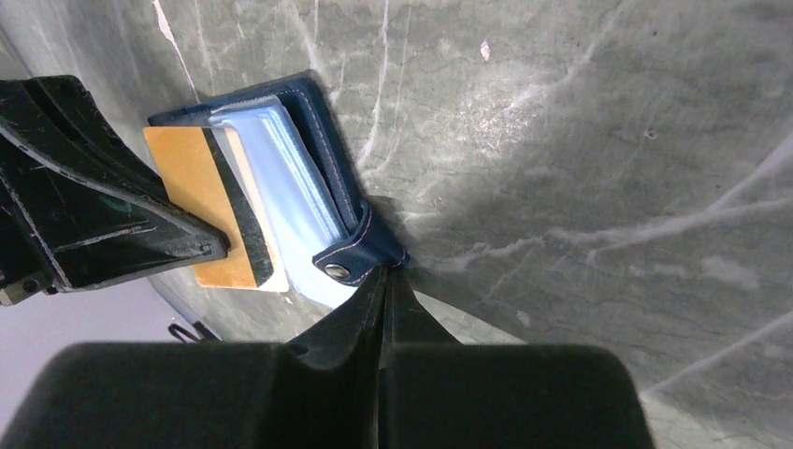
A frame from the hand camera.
distance, fingertips to the blue wallet	0.7 in
